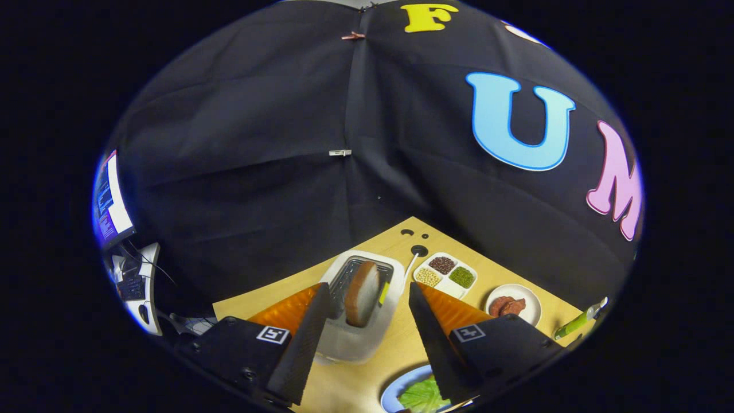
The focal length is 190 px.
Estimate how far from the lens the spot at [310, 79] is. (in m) 0.571 m
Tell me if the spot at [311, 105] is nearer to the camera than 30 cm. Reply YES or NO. NO
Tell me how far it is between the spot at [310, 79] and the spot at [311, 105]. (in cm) 15.2 cm
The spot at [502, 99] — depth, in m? 0.330 m
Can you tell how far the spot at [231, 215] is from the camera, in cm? 59.5 cm
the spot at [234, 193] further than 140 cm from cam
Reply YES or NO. NO
